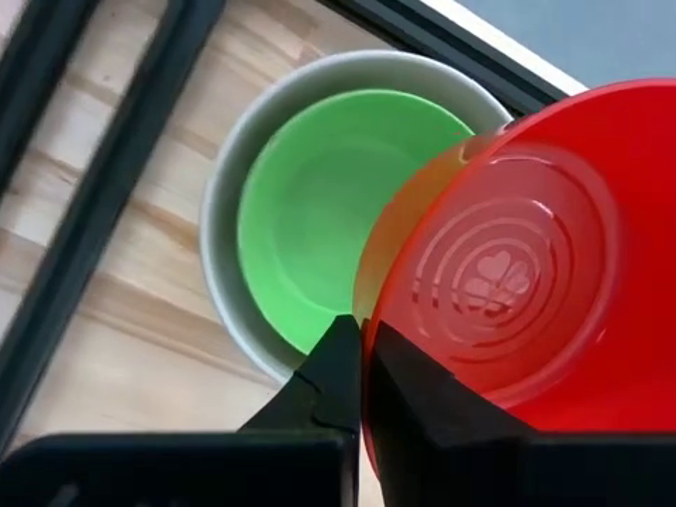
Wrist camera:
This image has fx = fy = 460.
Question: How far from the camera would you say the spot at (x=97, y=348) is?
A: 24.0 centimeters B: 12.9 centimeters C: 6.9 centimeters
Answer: A

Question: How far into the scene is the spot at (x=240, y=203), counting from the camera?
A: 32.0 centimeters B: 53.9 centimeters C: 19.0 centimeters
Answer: C

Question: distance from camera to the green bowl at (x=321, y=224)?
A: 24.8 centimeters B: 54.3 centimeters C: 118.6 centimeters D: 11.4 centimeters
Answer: A

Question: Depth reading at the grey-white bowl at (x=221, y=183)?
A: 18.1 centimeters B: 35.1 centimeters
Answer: A

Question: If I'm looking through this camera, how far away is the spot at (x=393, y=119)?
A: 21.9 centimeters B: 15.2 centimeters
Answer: A

